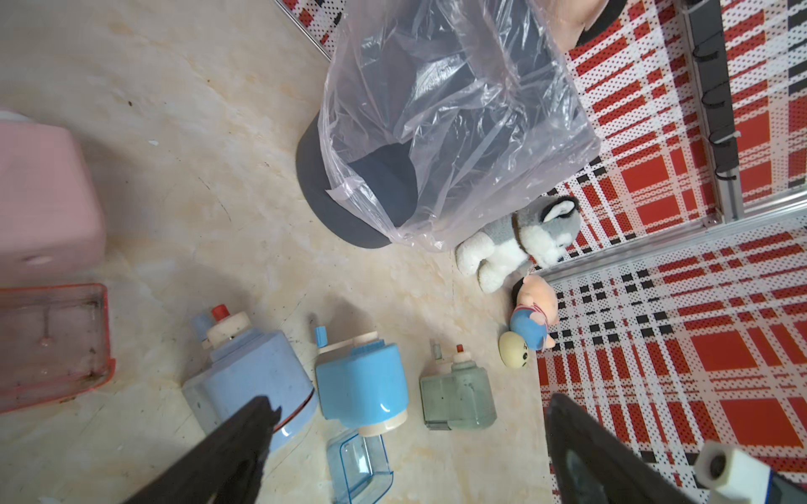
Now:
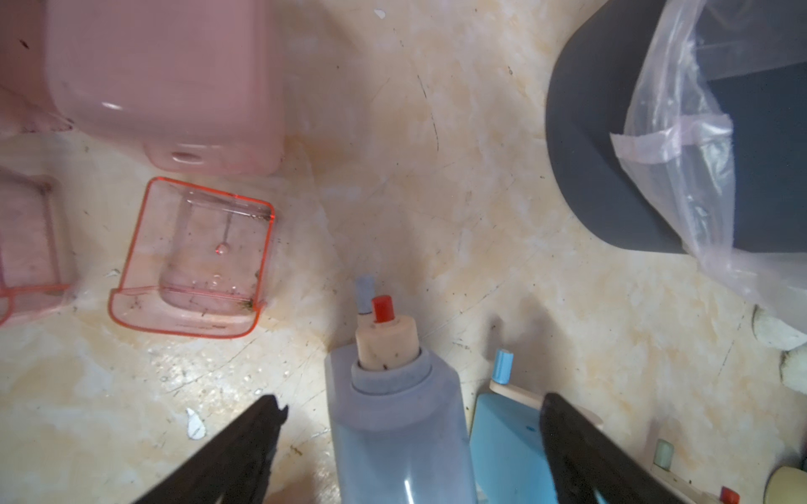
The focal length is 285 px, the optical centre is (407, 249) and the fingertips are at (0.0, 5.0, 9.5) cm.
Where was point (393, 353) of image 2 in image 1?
[235, 328]
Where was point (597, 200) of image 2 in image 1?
[344, 225]
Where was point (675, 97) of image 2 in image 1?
[338, 171]
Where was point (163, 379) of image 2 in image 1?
out of view
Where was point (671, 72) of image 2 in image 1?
[333, 161]
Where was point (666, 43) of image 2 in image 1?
[325, 151]
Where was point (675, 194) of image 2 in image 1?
[362, 210]
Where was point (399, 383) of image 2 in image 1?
[244, 340]
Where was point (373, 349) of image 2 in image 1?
[221, 331]
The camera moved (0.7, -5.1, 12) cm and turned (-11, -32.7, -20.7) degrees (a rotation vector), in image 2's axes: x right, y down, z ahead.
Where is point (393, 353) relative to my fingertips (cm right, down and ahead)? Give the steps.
Same point in image 1: (235, 328)
Lens distortion: small
Corrected for the turn = (235, 328) rotated by (11, 32.7, 20.7) degrees = (409, 236)
Shift in y = 236 - 353 = -117 px
Pixels from centre = 236 - 249 = -13 px
Depth = (focal length · move down - pixels from centre · move ahead) / shift = (285 · (-5.1) - (-13) · 12) / (-117) = (-1453.5 - (-156)) / (-117) = -1297.5 / (-117) = 11.1 cm
Right of the camera ≈ -0.5 cm
Down from the camera ≈ 3.8 cm
Offset = (right, down, depth) - fingertips = (-0.5, 3.8, 11.1) - (0.0, 5.0, 9.5) = (-0.5, -1.2, 1.6) cm
Between the fingers? no
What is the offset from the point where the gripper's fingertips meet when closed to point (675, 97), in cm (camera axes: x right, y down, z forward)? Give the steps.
Same point in image 1: (338, 171)
Lens distortion: small
Corrected for the turn = (338, 171) rotated by (11, 32.7, 20.7) degrees = (553, 111)
Shift in x = 553 - 675 = -122 px
Pixels from centre = 553 - 407 = 146 px
Depth = (focal length · move right - pixels from centre · move ahead) / shift = (285 · 0.7 - 146 · 12) / (-122) = (199.5 - 1752) / (-122) = -1552.5 / (-122) = 12.7 cm
Right of the camera ≈ 12.0 cm
Down from the camera ≈ -6.4 cm
Offset = (right, down, depth) - fingertips = (12.0, -6.4, 12.7) - (0.0, 5.0, 9.5) = (12.0, -11.4, 3.2) cm
Between the fingers? no
